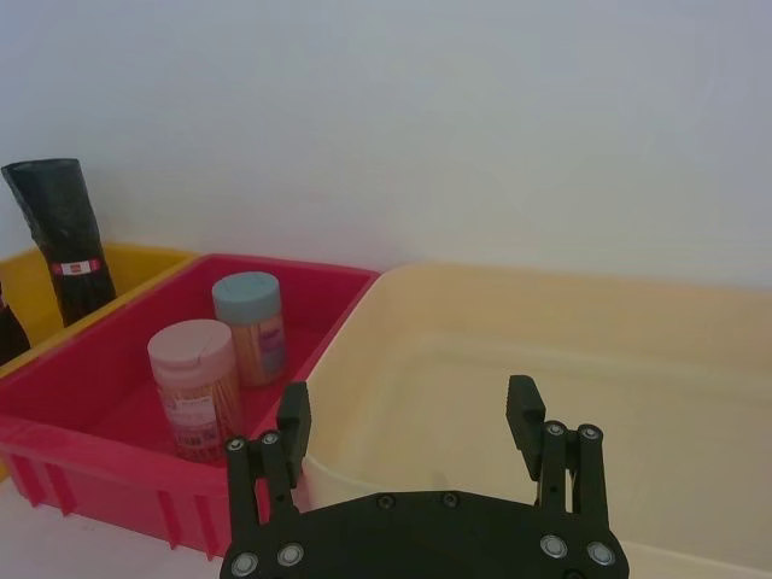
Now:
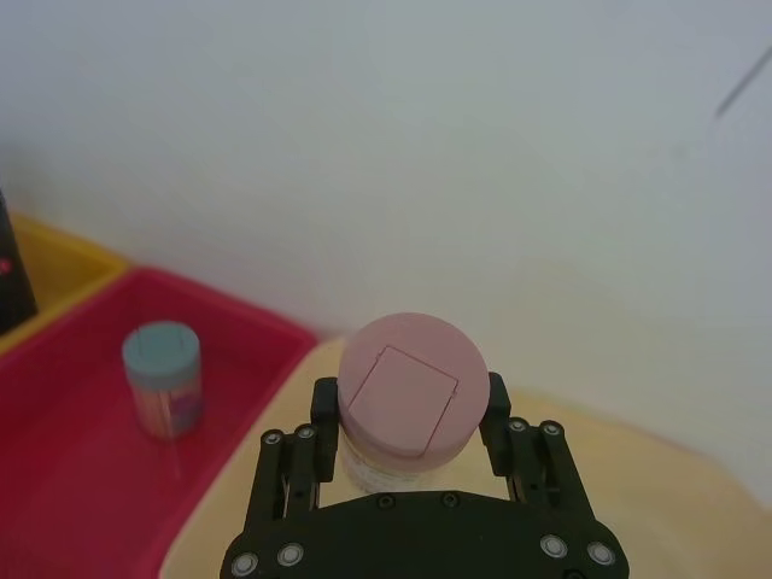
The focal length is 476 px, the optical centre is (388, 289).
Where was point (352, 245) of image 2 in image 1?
[397, 175]
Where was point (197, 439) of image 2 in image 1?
[287, 382]
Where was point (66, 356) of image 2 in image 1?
[158, 325]
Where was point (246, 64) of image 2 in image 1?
[283, 34]
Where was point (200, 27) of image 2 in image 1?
[242, 15]
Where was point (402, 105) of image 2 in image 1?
[418, 24]
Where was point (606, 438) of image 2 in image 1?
[678, 300]
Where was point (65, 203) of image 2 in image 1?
[136, 220]
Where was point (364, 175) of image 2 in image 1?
[397, 101]
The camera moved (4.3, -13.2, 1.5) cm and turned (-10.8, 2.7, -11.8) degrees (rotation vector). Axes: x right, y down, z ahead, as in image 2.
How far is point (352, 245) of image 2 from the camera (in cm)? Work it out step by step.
In image 1: (397, 175)
Lens distortion: small
Without the rotation = (397, 175) rotated by (10.8, -2.7, 11.8) degrees = (409, 77)
Disparity in y = 77 - 245 = -168 px
Pixels from centre = 77 - 289 = -212 px
Depth = (focal length * move down - pixels from centre * move ahead) / disparity = (476 * (-13.2) - (-212) * 1.5) / (-168) = (-6283.2 - (-318)) / (-168) = -5965.2 / (-168) = 35.5 cm
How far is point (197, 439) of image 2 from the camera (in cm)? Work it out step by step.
In image 1: (287, 382)
Lens distortion: small
Without the rotation = (287, 382) rotated by (10.8, -2.7, 11.8) degrees = (257, 268)
Disparity in y = 268 - 439 = -171 px
Pixels from centre = 268 - 289 = -21 px
Depth = (focal length * move down - pixels from centre * move ahead) / disparity = (476 * (-13.2) - (-21) * 1.5) / (-171) = (-6283.2 - (-31.5)) / (-171) = -6251.7 / (-171) = 36.6 cm
